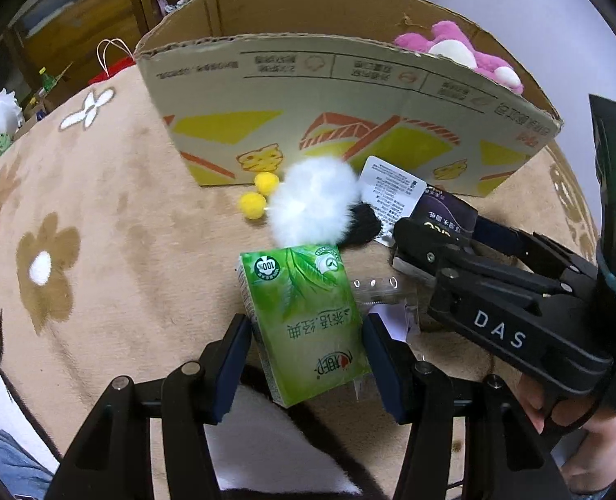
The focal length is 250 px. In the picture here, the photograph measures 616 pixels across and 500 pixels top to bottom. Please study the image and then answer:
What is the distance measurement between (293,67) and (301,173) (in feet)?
0.19

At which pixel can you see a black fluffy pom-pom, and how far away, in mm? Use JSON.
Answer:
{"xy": [360, 229], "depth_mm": 130}

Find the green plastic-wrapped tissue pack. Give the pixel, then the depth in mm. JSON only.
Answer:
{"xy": [306, 315], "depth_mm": 111}

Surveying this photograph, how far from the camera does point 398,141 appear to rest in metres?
0.12

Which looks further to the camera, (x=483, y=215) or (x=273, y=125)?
(x=483, y=215)

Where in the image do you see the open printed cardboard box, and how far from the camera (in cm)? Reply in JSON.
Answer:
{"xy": [351, 111], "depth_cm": 10.4}

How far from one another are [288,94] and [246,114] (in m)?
0.02

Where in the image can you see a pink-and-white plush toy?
[466, 54]

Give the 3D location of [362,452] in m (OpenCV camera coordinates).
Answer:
(0.034, 0.127, 0.119)

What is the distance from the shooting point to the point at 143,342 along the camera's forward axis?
0.413ft

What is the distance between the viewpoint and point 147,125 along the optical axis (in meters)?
0.18

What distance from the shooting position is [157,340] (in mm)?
128

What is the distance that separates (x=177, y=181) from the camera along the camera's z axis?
161 millimetres

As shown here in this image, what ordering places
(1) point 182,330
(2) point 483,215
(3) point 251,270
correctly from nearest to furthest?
(3) point 251,270 < (1) point 182,330 < (2) point 483,215

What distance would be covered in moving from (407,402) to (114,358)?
0.17 meters

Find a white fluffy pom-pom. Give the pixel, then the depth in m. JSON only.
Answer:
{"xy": [315, 201], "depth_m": 0.123}

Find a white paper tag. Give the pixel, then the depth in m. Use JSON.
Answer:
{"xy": [392, 192], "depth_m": 0.149}

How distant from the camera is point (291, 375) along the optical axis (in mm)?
100

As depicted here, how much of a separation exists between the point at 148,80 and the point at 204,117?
0.04 meters

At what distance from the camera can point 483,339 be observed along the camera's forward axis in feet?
0.23

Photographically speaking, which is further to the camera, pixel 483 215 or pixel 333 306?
pixel 483 215

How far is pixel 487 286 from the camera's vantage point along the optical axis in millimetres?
75

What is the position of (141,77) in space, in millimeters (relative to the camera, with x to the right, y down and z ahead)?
(-203, -212, 202)
